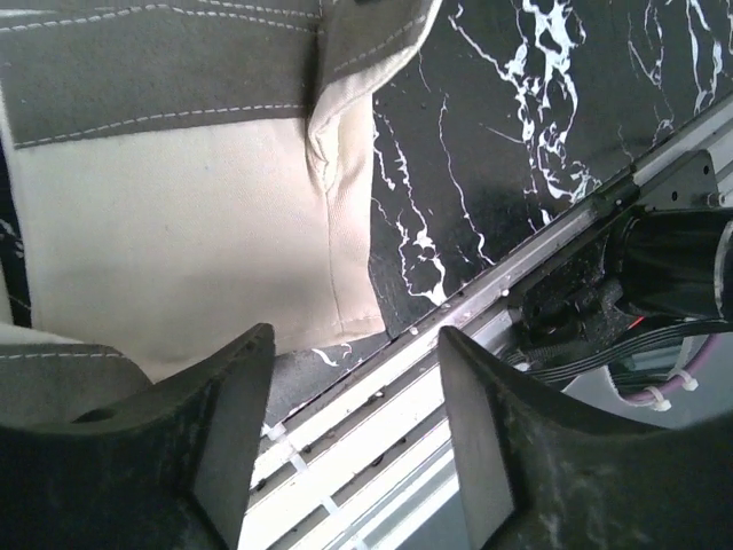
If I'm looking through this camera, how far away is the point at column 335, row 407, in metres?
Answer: 0.207 m.
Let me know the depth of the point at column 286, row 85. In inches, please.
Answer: 6.4 in.
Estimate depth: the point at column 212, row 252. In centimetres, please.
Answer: 16.5 cm.
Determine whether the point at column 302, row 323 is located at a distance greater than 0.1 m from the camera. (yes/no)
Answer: Yes.
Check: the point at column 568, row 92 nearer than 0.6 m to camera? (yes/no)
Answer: Yes.
